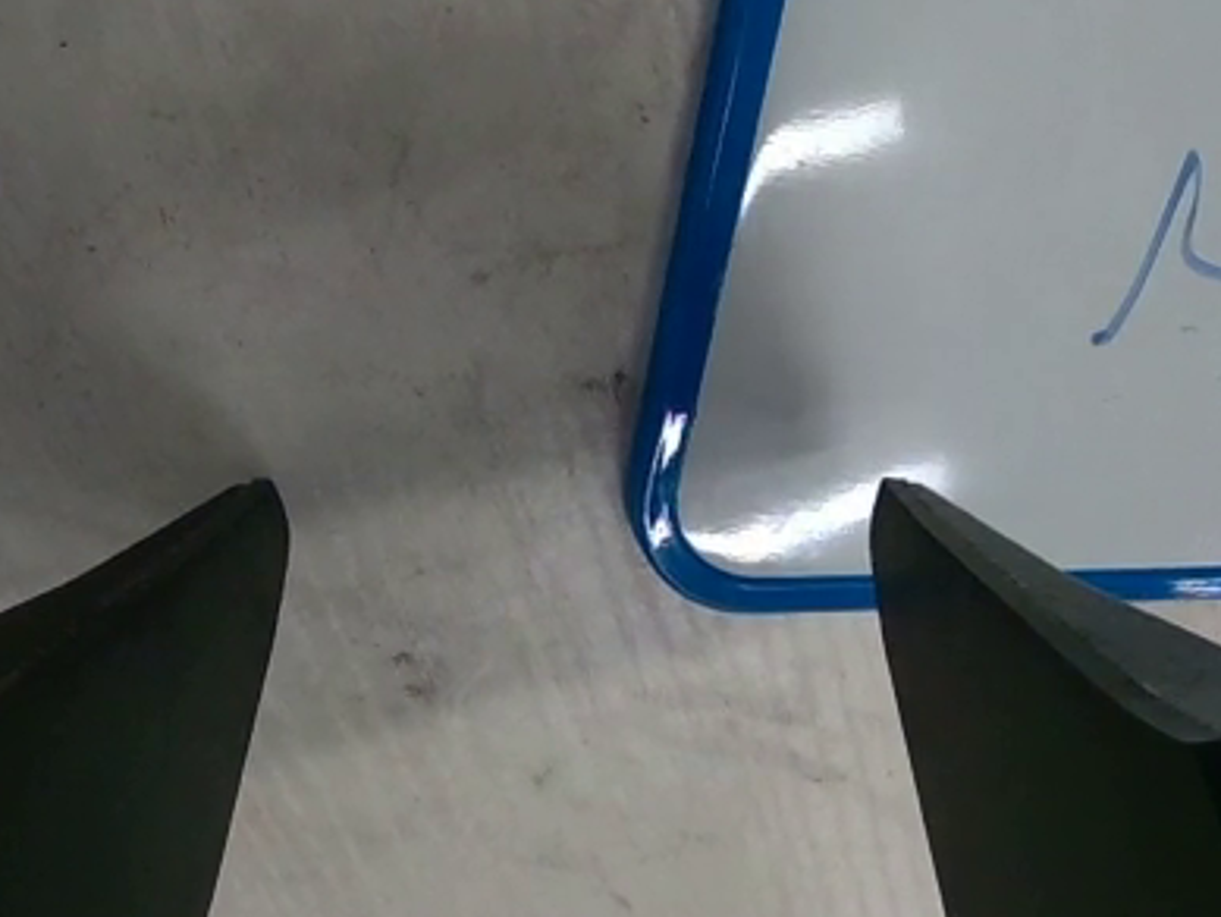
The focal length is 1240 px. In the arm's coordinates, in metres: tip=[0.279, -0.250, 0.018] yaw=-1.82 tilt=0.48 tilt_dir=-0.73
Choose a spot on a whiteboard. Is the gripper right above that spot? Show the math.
Whiteboard: pixel (1134, 177)
Spot straight below the gripper: (514, 477)
Gap right in the picture ≈ 0.080 m
Gap up in the picture ≈ 0.036 m
Picture right, in the arm's axes = (cos(yaw), sin(yaw)) = (cos(-1.82), sin(-1.82)) = (-0.247, -0.969)
Picture up, in the arm's axes = (-sin(yaw), cos(yaw)) = (0.969, -0.247)
Move = gap right × picture right + gap up × picture up = 0.080 × (-0.247, -0.969) + 0.036 × (0.969, -0.247) = (0.015, -0.086) m
Target = tip + move = (0.279, -0.250) + (0.015, -0.086) = (0.294, -0.336) m
Length of the move = √(0.015² + (-0.086)²) = 0.087 m
Lined up (within 0.02 m)? 0.087 ≥ 0.02, so no
